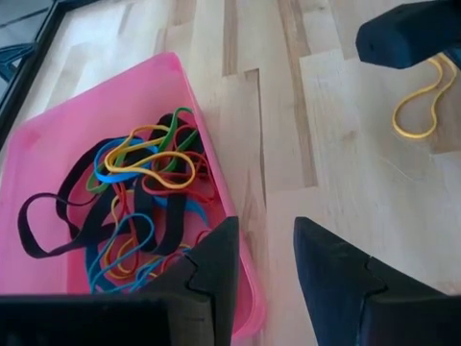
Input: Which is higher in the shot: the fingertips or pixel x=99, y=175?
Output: pixel x=99, y=175
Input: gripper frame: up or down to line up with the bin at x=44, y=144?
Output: down
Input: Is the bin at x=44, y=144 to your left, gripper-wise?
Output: yes
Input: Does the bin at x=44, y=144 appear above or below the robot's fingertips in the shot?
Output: above
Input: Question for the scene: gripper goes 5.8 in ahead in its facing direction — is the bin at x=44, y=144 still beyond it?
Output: yes
